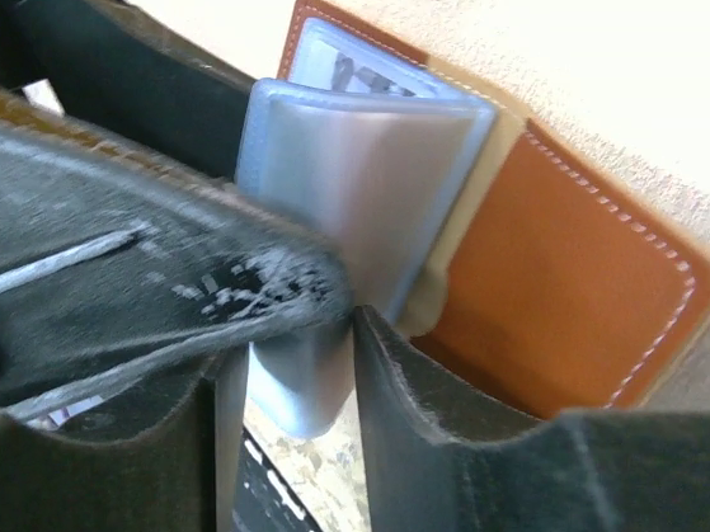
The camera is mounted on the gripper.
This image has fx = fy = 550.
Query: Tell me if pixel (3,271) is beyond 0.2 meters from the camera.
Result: Nope.
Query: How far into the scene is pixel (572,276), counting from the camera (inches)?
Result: 5 inches.
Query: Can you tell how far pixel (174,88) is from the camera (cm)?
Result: 13 centimeters.
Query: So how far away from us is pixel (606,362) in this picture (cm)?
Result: 13 centimeters.
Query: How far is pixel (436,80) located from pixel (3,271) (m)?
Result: 0.11 meters.
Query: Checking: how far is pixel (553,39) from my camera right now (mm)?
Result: 128 millimeters.
